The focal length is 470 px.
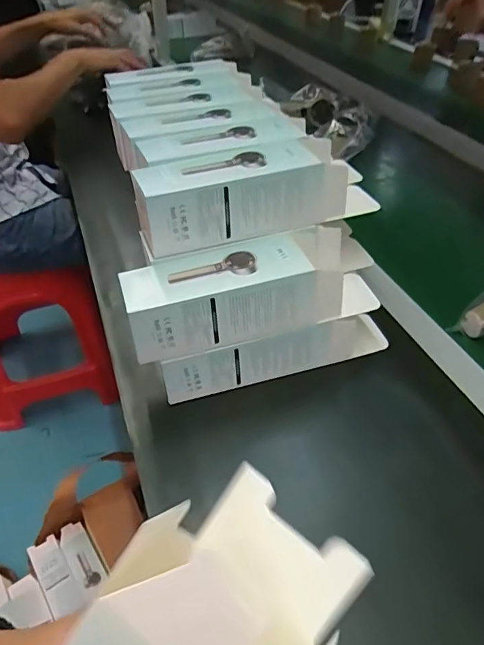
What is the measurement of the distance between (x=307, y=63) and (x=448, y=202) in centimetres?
89.8

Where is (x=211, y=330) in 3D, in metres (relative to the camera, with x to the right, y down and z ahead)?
(-0.026, 0.007, 0.398)

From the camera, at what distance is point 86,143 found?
1.116 metres

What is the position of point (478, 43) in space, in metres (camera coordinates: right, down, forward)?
(0.645, -0.759, 1.289)

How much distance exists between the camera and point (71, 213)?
1.007 m

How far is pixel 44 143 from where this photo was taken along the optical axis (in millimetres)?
1067

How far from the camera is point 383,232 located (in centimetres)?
214.3

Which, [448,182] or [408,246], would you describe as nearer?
[448,182]

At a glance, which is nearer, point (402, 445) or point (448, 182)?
point (402, 445)

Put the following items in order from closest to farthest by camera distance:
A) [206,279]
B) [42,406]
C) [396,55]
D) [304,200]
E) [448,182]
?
[206,279], [304,200], [42,406], [396,55], [448,182]

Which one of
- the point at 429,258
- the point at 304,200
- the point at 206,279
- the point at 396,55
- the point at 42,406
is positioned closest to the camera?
the point at 206,279

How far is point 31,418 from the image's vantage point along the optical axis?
132.5 centimetres

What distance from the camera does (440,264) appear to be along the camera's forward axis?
2.141 m

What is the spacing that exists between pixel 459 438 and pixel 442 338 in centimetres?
10.8

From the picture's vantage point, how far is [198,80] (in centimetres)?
60.1

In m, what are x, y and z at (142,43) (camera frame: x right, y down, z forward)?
(-0.258, -0.725, 1.222)

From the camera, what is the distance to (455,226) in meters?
2.034

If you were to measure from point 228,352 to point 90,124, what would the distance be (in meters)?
0.851

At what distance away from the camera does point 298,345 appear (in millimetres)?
448

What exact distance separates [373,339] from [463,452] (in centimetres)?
13.1

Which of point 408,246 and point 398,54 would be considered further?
point 408,246

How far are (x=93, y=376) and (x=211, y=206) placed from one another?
1038mm

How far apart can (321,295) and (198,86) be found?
1.137 feet
